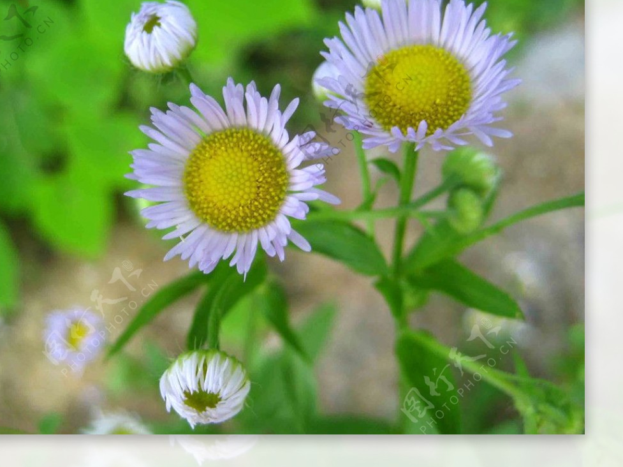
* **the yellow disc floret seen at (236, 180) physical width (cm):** 1.1
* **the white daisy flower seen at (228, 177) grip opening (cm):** 2.0
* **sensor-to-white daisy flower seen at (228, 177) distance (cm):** 11.1
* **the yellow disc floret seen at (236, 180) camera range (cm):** 11.0
